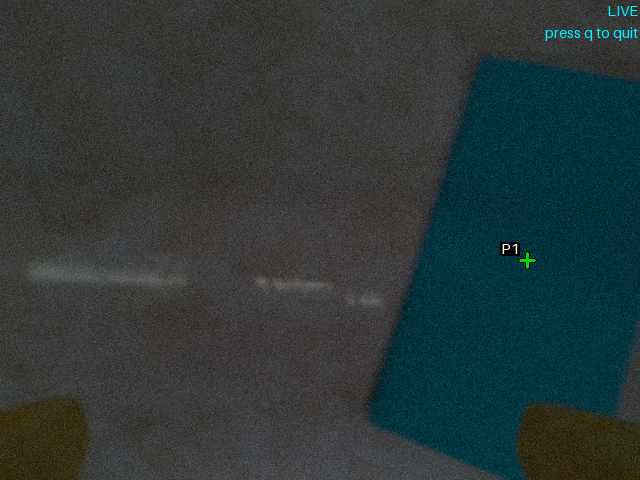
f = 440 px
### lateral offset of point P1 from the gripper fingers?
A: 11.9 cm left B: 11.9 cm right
B

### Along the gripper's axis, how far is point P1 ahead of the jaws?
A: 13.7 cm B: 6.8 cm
A

